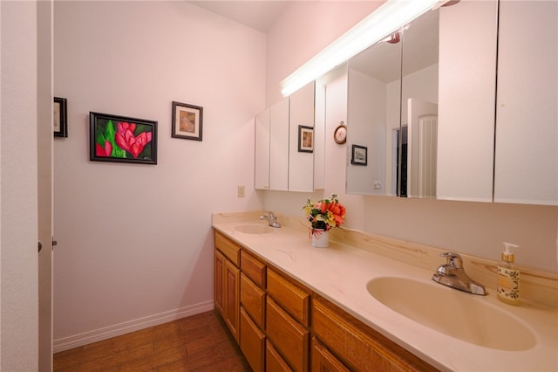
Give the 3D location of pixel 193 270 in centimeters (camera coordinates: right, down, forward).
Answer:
(-77, 76, 192)

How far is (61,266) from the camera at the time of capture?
1.47 metres

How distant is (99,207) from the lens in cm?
158

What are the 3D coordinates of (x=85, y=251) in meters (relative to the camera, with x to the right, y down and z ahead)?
(-1.39, 0.47, 1.54)

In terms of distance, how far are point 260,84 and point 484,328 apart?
232 cm

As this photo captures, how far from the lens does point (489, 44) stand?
2.44 ft

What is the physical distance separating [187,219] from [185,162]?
0.50 metres

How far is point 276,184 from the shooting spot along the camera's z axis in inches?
74.0

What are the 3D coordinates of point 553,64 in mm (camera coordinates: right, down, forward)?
(803, -356, 627)

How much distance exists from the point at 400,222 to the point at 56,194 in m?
2.16

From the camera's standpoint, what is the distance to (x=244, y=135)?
215 centimetres

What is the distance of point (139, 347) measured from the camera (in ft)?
4.99

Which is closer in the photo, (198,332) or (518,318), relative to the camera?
(518,318)

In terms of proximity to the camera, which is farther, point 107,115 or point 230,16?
point 230,16

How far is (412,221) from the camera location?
1035 millimetres

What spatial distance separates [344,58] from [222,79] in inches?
46.8

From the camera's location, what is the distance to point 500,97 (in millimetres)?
720

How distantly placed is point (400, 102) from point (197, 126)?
157 centimetres

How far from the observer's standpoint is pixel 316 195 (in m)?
1.62

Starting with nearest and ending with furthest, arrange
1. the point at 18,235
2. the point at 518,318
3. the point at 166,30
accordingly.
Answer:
the point at 18,235
the point at 518,318
the point at 166,30

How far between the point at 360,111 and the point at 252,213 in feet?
4.59

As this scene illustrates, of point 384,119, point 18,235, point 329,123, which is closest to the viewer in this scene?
point 18,235
